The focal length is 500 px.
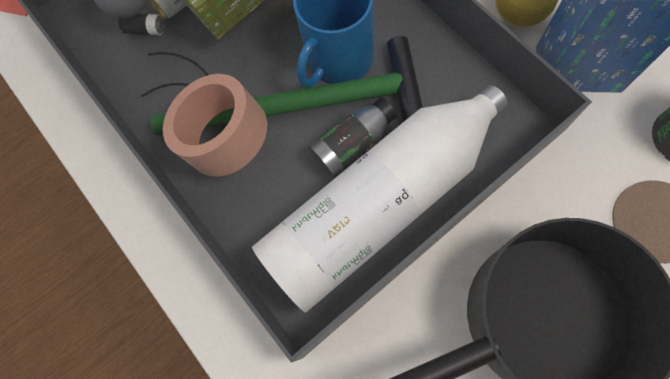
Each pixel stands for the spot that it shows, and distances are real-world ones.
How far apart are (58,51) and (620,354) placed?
0.703 metres

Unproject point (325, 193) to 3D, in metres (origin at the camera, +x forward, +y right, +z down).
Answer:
(0.504, -0.010, 0.004)

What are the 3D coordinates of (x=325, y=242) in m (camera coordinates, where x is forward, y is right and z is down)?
(0.478, -0.010, 0.051)

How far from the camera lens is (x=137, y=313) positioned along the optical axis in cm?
151.5

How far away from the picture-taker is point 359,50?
1.828 ft

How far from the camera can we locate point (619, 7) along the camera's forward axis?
441mm

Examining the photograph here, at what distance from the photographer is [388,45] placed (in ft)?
1.997

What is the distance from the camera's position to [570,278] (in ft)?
1.748

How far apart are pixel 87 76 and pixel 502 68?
513 millimetres

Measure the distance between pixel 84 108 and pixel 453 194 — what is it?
1.577ft

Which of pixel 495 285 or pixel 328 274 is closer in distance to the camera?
pixel 328 274

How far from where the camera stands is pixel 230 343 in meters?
0.547

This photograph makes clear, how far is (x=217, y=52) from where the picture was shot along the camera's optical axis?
0.647m

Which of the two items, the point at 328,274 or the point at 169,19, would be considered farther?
the point at 169,19

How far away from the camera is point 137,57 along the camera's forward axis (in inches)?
25.77

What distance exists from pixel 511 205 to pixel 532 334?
0.462ft

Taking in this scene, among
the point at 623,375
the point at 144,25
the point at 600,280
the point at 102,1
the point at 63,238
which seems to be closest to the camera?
the point at 623,375

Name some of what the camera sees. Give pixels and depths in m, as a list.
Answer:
- hammer [340, 91]: 0.589 m
- battery [142, 24]: 0.640 m
